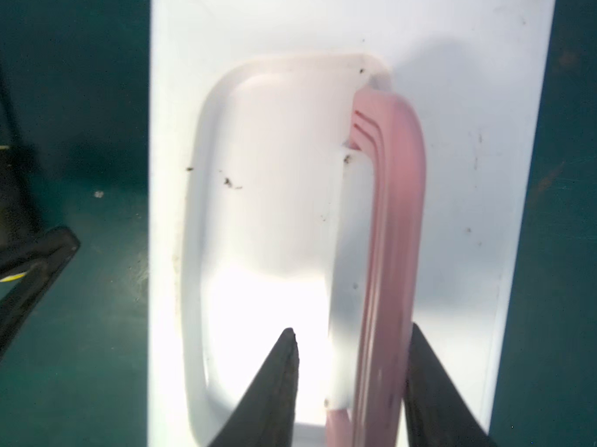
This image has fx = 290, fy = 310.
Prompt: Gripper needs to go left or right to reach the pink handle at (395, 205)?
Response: right

